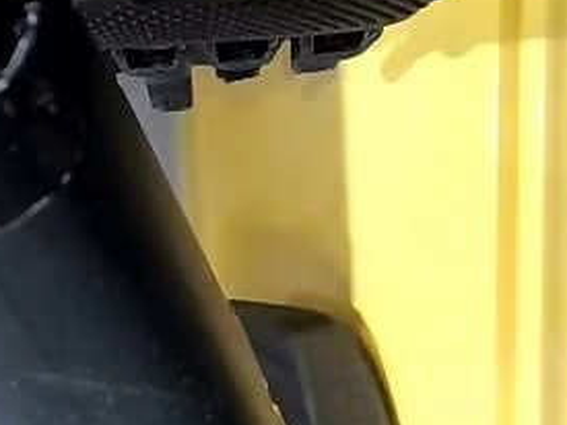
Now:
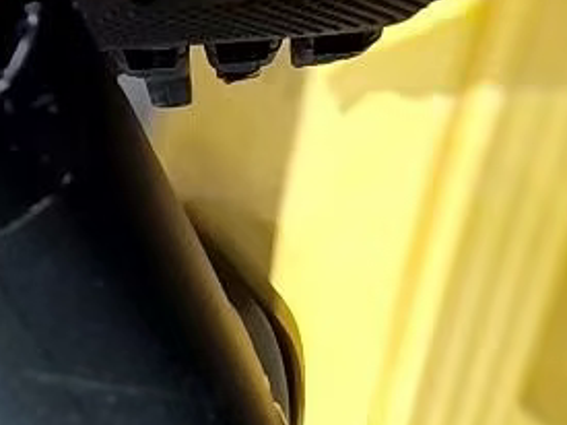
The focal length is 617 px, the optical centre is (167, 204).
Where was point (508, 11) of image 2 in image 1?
[538, 192]
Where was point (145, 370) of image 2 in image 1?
on the gripper
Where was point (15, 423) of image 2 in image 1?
on the gripper
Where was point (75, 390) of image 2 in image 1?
on the gripper
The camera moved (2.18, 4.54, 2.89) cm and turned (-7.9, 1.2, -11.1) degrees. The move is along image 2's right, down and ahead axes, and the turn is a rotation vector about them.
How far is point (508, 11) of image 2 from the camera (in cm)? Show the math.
In image 1: (538, 192)
Lens distortion: small
Corrected for the turn = (538, 192) rotated by (7.9, -1.2, 11.1) degrees = (526, 178)
Disparity in y = 178 − 11 = 167 px
Pixels from centre = 178 − 204 = -26 px
Depth = (focal length × move down − pixels from centre × move ahead) / disparity = (617 × 4.54 − (-26) × 2.89) / 167 = (2801.18 − (-75.14)) / 167 = 2876.32 / 167 = 17.2 cm
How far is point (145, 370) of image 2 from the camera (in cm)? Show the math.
In image 1: it moves with the camera, so can't triangulate
Estimated depth ≈ 6.5 cm
